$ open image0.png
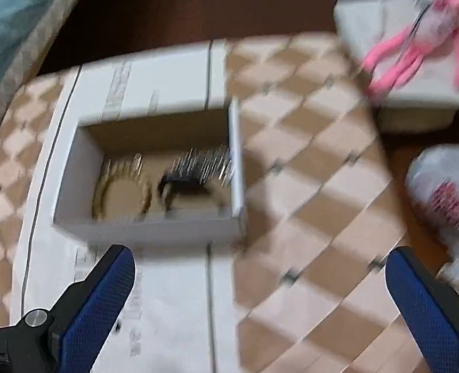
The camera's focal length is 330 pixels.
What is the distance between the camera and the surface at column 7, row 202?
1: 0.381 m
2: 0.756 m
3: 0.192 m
1
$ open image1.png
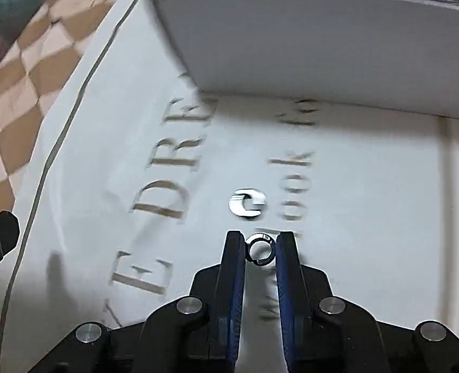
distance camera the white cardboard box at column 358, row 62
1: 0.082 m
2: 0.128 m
2
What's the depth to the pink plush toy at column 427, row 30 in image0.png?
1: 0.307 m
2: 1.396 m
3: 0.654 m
3
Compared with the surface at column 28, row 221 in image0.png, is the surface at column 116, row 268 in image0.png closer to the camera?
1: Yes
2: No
1
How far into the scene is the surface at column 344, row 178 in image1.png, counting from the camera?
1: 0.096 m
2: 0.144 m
2
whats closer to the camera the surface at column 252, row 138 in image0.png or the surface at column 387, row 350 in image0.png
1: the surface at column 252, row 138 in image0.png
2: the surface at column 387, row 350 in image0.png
2
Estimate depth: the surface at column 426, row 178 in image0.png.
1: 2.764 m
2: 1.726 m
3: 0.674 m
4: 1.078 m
3
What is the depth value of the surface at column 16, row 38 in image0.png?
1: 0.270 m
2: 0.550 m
2
